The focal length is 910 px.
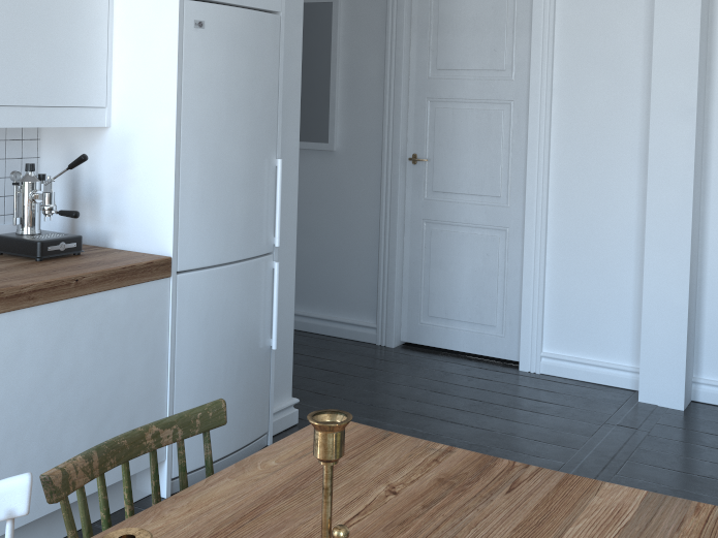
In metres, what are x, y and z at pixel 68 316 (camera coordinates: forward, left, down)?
(2.98, 0.91, 0.14)

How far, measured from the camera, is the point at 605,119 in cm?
467

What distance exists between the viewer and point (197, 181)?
133 inches

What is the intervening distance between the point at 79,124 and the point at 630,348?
3003 mm

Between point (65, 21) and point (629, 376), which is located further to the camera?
point (629, 376)

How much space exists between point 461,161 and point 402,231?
0.57 m

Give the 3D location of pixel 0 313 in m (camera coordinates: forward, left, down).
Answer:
(2.76, 1.04, 0.12)

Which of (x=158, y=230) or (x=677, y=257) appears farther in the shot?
(x=677, y=257)

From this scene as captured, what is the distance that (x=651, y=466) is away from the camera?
3.83 meters

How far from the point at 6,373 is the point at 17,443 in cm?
23

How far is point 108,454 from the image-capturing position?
177 centimetres

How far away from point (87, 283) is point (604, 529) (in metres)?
1.92

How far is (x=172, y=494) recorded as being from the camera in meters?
3.53

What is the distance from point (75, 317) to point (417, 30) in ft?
9.76

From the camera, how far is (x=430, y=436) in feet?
13.6

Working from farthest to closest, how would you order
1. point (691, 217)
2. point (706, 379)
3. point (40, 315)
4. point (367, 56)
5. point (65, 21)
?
point (367, 56) → point (706, 379) → point (691, 217) → point (65, 21) → point (40, 315)

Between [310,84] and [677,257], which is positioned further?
[310,84]

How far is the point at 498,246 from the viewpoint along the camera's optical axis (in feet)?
16.9

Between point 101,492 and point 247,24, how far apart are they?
7.11 ft

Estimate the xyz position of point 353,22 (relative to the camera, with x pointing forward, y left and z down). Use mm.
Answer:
(5391, 37, -1491)

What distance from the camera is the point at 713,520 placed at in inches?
67.2

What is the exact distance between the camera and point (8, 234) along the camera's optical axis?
10.8ft

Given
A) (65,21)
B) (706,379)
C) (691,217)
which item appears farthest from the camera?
(706,379)
